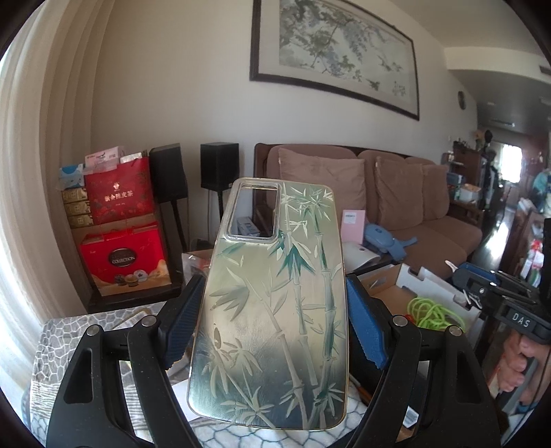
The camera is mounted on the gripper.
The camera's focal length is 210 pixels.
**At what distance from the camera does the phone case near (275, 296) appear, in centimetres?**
10.3 cm

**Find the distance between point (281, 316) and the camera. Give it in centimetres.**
9.6 cm

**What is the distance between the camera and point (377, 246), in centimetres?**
95.5 cm

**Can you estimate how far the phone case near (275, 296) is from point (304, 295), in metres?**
0.015 m

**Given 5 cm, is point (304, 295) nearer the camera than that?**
no

